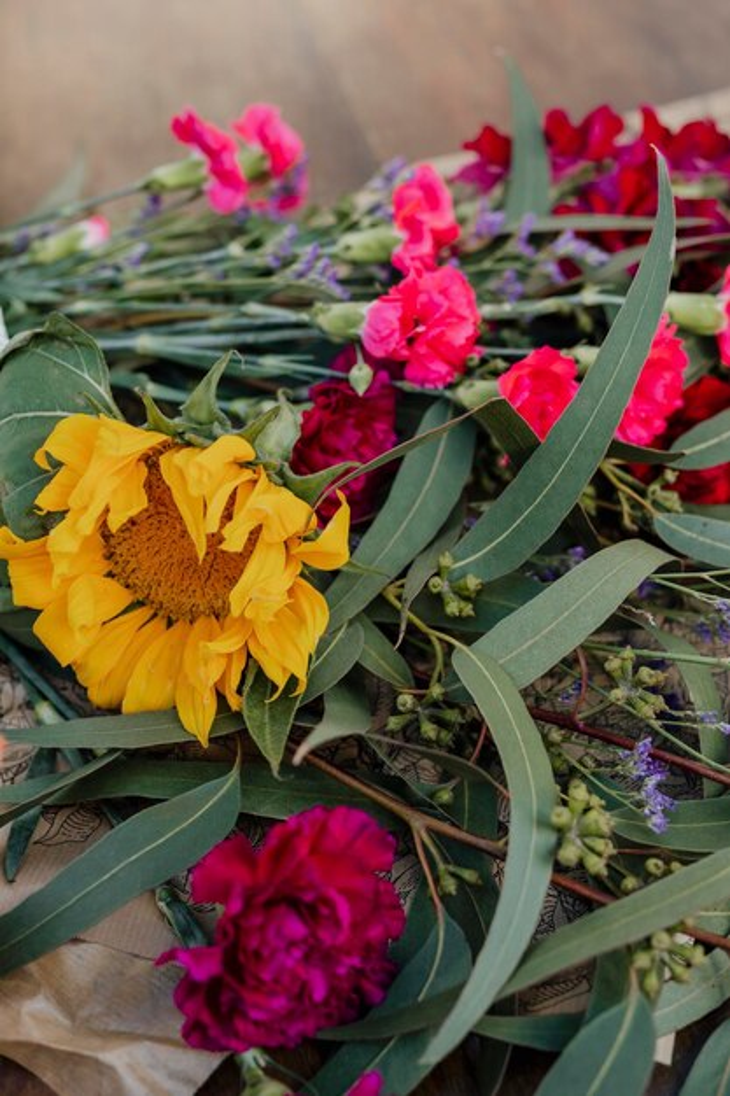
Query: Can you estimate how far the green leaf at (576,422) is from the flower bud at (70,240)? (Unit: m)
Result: 0.241
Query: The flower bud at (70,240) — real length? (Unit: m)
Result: 0.031
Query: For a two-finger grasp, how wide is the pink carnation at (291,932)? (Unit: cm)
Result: 5.8
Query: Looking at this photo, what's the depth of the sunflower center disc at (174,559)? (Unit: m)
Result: 0.513
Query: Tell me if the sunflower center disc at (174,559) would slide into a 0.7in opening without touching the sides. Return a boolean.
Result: False
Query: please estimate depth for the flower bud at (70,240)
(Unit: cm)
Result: 67.0
